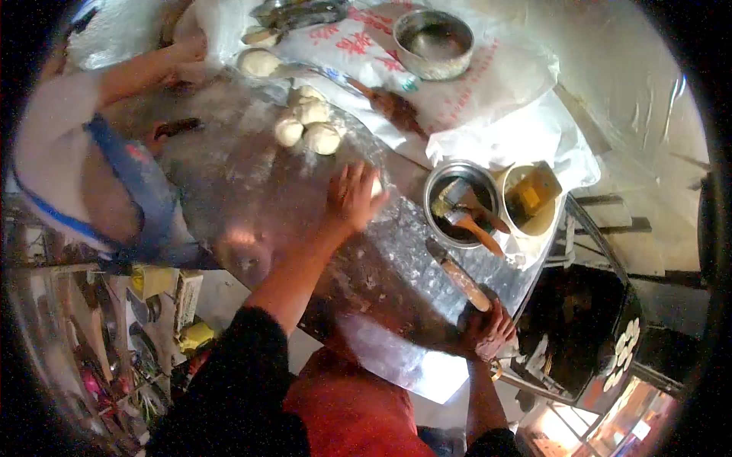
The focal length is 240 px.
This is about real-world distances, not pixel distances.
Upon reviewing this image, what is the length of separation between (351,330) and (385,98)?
499mm

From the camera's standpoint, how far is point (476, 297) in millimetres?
437

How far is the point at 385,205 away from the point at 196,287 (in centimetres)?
123.7

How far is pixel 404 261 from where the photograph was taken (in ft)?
1.565

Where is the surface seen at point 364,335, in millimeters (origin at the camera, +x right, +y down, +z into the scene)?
(10, 225, 474)

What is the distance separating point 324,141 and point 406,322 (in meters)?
0.419

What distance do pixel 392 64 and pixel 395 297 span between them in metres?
0.490

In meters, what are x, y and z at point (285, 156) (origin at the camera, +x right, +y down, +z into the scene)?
(-0.169, -0.170, 0.494)

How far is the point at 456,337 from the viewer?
45.6 cm

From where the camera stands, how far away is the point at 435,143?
15.22 inches

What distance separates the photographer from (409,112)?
435 mm

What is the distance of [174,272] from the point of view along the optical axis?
937 millimetres

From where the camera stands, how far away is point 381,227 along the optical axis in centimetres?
47.8

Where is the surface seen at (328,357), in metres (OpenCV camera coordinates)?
(-0.071, 0.285, 0.474)

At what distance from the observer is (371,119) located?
1.521 ft

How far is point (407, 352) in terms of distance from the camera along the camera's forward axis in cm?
46.6
